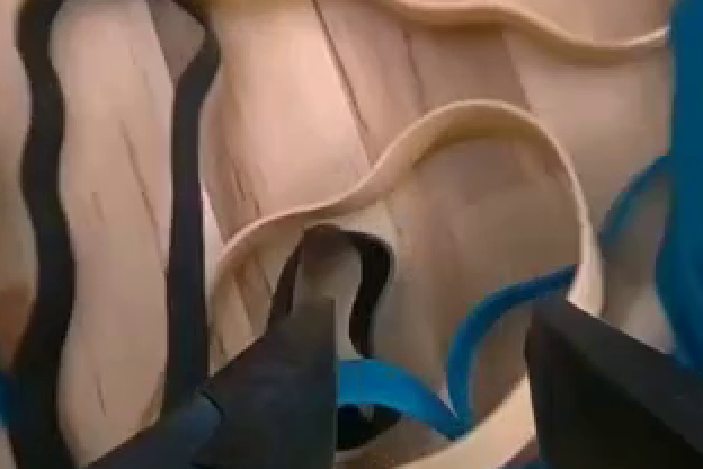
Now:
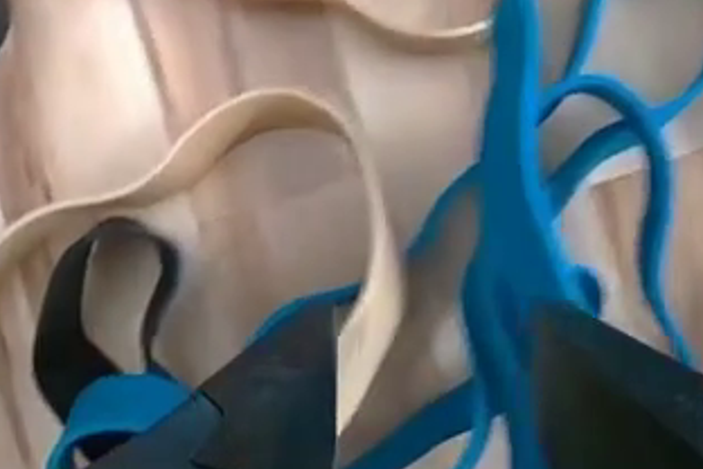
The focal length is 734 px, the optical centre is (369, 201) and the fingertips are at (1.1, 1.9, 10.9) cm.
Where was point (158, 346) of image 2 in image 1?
[375, 335]
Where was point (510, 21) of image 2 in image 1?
[696, 24]
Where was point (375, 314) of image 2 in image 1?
[580, 300]
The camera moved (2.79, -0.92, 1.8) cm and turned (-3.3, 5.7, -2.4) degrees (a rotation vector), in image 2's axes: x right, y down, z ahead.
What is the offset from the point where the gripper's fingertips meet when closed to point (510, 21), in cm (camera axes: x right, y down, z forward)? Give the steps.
Same point in image 1: (696, 24)
Lens distortion: small
Corrected for the turn = (696, 24) rotated by (3.3, -5.7, 2.4) degrees = (624, -2)
Shift in x = 624 − 510 = 114 px
Pixels from centre = 624 − 369 = 255 px
Depth = (focal length × move right − pixels from centre × move ahead) ÷ shift = (734 × 2.79 − 255 × 1.8) ÷ 114 = (2047.86 − 459) ÷ 114 = 1588.86 ÷ 114 = 13.9 cm
Right of the camera = (x − centre x) × depth ÷ focal length = (510 − 369) × 13.9 ÷ 734 = 2.7 cm
Down from the camera = (y − centre y) × depth ÷ focal length = (21 − 201) × 13.9 ÷ 734 = -3.4 cm
Offset = (right, down, depth) − fingertips = (2.7, -3.4, 13.9) − (1.1, 1.9, 10.9) = (1.6, -5.3, 3.0) cm
Between the fingers? no
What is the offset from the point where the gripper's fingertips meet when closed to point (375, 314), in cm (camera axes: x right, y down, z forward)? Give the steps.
Same point in image 1: (580, 300)
Lens distortion: small
Corrected for the turn = (580, 300) rotated by (3.3, -5.7, 2.4) degrees = (499, 262)
Shift in x = 499 − 375 = 124 px
Pixels from centre = 499 − 369 = 130 px
Depth = (focal length × move right − pixels from centre × move ahead) ÷ shift = (734 × 2.79 − 130 × 1.8) ÷ 124 = (2047.86 − 234) ÷ 124 = 1813.86 ÷ 124 = 14.6 cm
Right of the camera = (x − centre x) × depth ÷ focal length = (375 − 369) × 14.6 ÷ 734 = 0.1 cm
Down from the camera = (y − centre y) × depth ÷ focal length = (314 − 201) × 14.6 ÷ 734 = 2.2 cm
Offset = (right, down, depth) − fingertips = (0.1, 2.2, 14.6) − (1.1, 1.9, 10.9) = (-1.0, 0.3, 3.7) cm
Between the fingers? no
